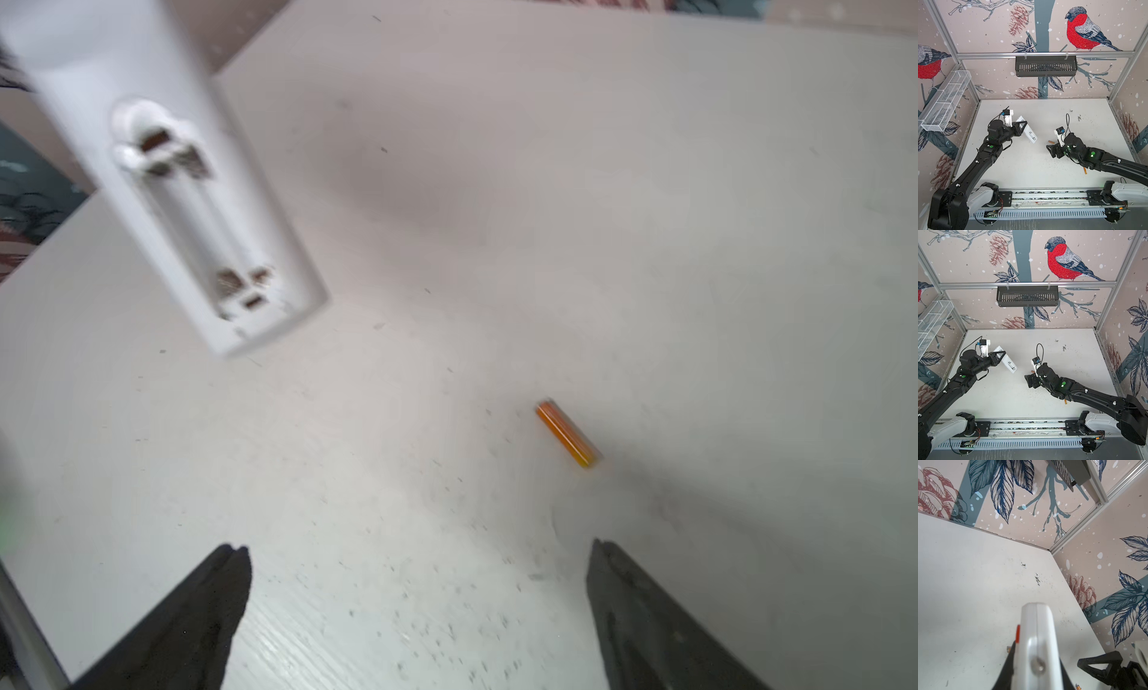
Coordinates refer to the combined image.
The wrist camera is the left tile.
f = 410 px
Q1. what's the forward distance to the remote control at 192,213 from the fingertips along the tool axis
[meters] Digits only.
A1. 0.080

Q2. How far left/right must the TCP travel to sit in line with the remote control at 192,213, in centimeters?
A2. left: 7.5

